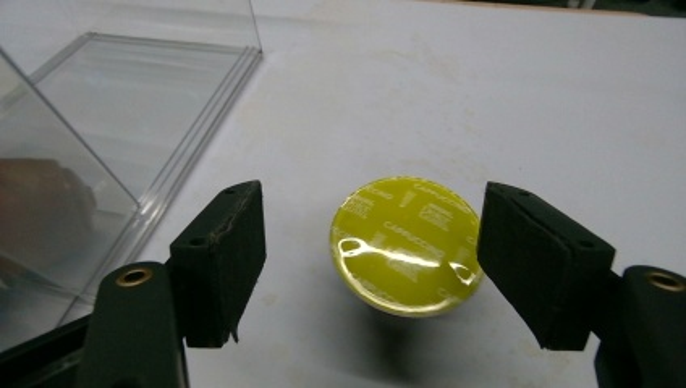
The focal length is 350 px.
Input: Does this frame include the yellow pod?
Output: Yes
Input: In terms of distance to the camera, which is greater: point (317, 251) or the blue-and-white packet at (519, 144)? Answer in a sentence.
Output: I'd need a view that shows the blue-and-white packet, and this one doesn't.
